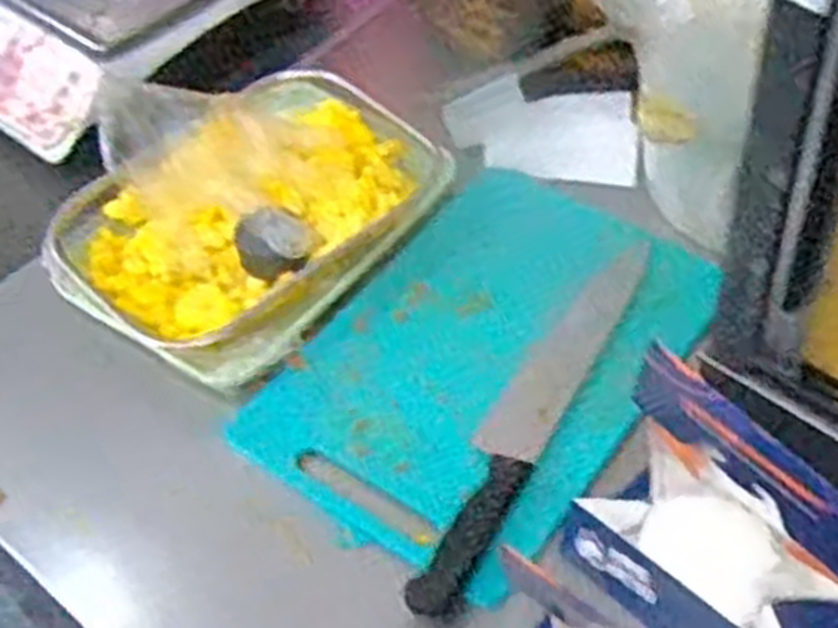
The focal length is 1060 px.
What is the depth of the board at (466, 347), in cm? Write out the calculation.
Endpoints: (606, 210), (359, 537)
Physical size ≈ 31.4 cm
Size in the image = √((606 − 359)² + (537 − 210)²) = 410 px
Distance from the camera = focal length × physical size ÷ size in the image = 1060 × 31.4 ÷ 410 = 81.2 cm
